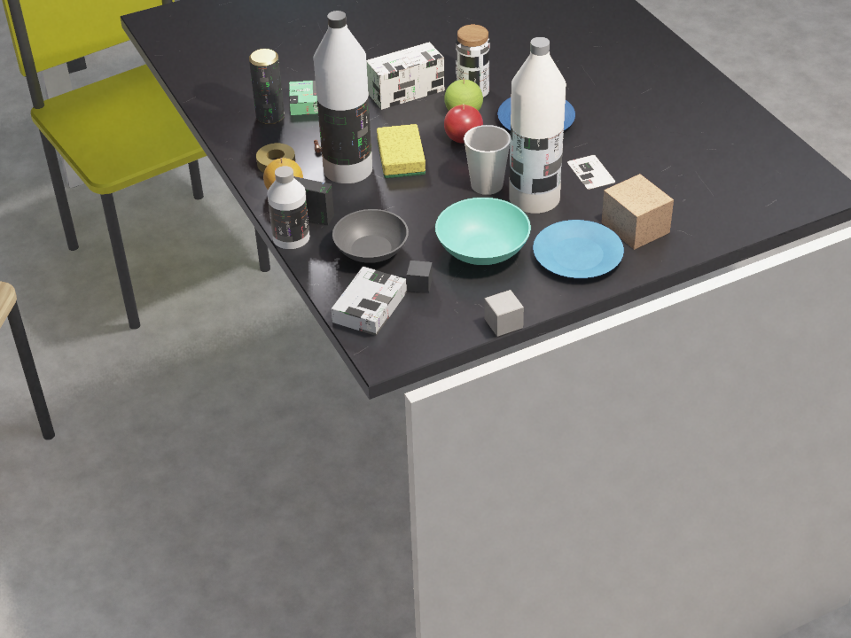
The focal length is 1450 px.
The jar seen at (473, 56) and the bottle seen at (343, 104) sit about 0.34 metres from each other.
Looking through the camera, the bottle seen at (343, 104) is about 2.43 metres away.
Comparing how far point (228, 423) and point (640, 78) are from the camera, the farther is point (228, 423).
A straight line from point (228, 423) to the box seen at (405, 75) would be 1.11 metres long.
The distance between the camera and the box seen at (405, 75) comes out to 2.69 metres.
